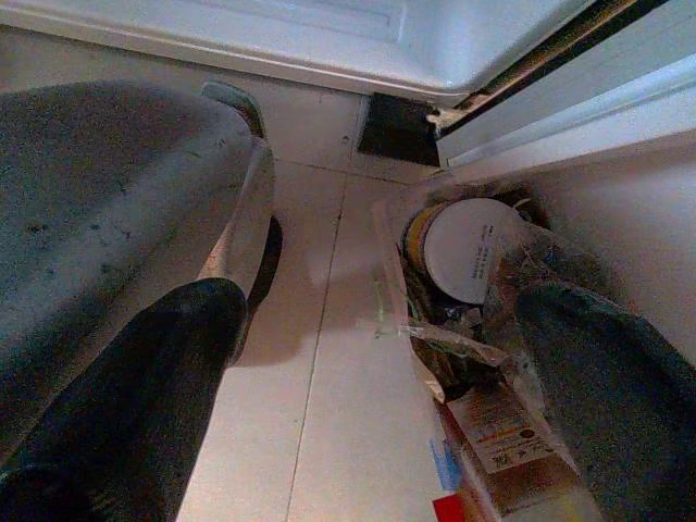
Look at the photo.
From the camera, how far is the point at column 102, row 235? ~3.9 inches
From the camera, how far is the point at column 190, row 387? ~2.9 inches
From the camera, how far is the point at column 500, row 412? ~13.2 inches
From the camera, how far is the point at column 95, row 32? ~17.2 inches
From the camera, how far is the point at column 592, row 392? ~3.1 inches
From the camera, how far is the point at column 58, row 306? ~3.4 inches
